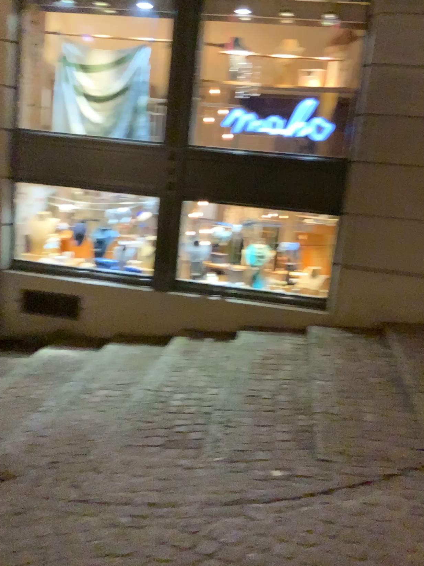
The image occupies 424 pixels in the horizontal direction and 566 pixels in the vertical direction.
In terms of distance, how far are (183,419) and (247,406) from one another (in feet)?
1.45

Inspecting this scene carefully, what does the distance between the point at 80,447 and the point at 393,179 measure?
3500 mm

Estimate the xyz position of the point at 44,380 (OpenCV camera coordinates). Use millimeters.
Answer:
(-1338, 778, 4344)

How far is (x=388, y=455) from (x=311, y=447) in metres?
0.40

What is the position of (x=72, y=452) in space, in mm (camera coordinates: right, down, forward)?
(-793, 964, 3102)

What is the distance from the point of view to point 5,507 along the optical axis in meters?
2.57

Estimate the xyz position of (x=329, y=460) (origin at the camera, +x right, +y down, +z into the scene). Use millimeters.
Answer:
(617, 930, 2888)

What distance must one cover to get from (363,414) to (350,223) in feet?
7.00

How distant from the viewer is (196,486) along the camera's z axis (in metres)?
2.70

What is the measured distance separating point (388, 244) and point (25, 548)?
12.8 ft

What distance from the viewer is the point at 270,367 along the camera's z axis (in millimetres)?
4308

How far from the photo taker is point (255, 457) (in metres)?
2.96

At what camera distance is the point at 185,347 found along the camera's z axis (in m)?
4.96

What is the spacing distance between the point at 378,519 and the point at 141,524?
1022 mm

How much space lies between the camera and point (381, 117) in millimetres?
4899

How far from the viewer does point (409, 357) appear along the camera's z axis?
14.0 feet

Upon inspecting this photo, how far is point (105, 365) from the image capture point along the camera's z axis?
4.64 m

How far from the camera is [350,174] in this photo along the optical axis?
500cm
